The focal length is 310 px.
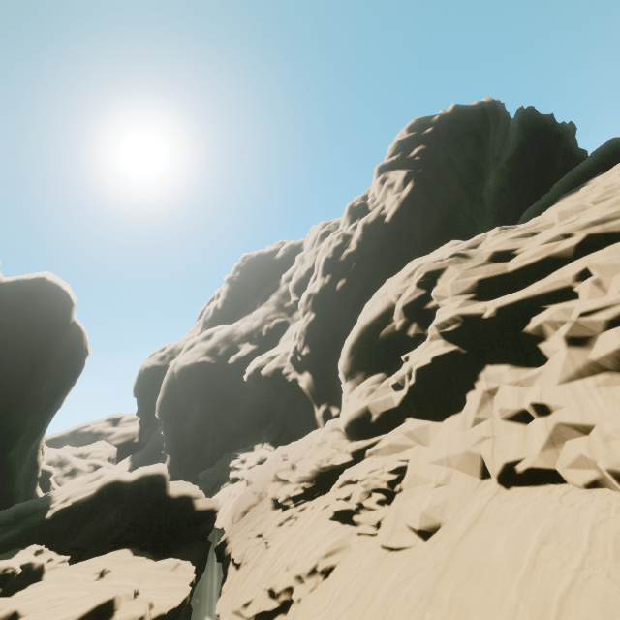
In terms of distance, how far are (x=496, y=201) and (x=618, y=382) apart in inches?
1604

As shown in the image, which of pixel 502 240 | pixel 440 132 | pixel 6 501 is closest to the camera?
pixel 502 240

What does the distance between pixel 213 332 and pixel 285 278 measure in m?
22.0

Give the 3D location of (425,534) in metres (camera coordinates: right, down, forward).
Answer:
(4.20, 8.13, 11.24)

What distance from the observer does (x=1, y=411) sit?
27078mm

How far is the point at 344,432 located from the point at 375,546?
10.7 metres

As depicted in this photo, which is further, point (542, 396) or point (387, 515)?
point (387, 515)

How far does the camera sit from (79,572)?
1305 centimetres

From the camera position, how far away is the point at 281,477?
75.6 ft

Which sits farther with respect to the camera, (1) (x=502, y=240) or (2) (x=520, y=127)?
(2) (x=520, y=127)

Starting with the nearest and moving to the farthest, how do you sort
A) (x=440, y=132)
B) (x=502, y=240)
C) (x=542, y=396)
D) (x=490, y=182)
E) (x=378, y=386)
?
(x=542, y=396), (x=502, y=240), (x=378, y=386), (x=440, y=132), (x=490, y=182)

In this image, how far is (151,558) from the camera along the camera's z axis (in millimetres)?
17188

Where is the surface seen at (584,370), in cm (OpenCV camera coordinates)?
(905, 200, 1022)

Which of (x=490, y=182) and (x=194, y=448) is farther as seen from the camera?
(x=194, y=448)

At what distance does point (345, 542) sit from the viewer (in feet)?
45.6

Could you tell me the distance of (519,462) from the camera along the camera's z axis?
10352mm

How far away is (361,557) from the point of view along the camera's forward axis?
12.5 meters

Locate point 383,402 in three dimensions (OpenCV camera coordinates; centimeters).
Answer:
(458, 580, 1942)

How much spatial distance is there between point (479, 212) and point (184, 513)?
44.3 meters

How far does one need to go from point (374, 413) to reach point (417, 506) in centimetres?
778

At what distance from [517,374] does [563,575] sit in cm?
738

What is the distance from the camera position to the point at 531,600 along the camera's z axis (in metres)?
6.13

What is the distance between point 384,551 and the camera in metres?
12.0
